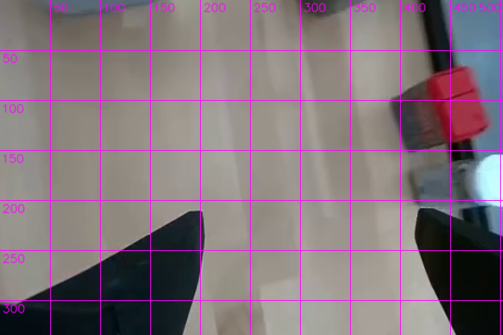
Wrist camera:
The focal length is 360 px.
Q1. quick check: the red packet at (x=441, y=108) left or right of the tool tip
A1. right

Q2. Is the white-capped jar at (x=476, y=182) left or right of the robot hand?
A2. right

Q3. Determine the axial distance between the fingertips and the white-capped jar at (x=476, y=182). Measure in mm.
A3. approx. 185 mm

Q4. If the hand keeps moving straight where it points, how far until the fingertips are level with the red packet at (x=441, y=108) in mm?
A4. approx. 236 mm

